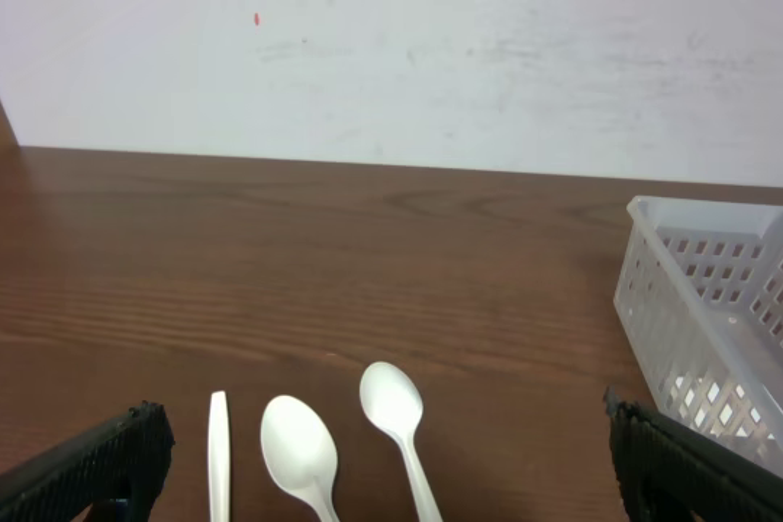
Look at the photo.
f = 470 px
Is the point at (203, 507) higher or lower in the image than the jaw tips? lower
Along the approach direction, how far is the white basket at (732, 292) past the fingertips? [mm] approximately 238 millimeters
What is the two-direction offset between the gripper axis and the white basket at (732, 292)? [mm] right: 264 millimeters, down: 105 millimeters
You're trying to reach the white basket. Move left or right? right
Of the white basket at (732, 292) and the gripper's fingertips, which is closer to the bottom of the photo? the gripper's fingertips
